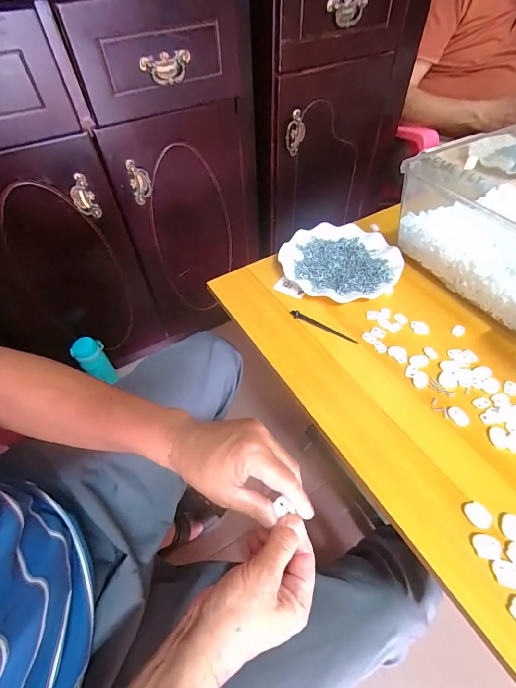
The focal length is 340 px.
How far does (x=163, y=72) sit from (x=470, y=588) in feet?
2.654

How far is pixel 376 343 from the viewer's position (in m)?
0.465

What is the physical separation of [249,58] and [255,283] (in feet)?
1.388

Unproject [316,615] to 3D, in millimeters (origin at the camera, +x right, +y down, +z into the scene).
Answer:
(62, 286, 362)

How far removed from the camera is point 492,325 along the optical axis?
18.88 inches

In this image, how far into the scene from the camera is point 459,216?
1.908 ft

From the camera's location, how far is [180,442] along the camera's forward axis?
0.321 m

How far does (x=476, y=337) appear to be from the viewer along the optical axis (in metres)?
0.468

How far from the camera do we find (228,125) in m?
0.721

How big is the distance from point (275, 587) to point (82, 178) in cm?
71.8

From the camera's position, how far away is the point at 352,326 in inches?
19.31

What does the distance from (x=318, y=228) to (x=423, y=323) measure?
243 mm

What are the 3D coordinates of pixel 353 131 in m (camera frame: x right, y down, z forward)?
(0.251, -0.556, 0.900)

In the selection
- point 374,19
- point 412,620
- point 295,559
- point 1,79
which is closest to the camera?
point 295,559

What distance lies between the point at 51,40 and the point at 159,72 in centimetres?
15.8

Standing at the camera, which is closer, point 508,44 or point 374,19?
point 374,19

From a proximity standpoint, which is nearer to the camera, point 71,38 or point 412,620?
point 412,620

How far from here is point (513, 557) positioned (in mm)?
307

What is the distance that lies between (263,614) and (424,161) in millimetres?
925

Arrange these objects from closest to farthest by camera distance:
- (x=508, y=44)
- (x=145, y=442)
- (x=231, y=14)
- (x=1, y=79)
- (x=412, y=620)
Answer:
(x=145, y=442) < (x=412, y=620) < (x=1, y=79) < (x=231, y=14) < (x=508, y=44)

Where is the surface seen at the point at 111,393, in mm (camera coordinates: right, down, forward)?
(-152, 51, 355)

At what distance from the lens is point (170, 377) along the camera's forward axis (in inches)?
22.20

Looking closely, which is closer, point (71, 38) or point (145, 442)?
point (145, 442)
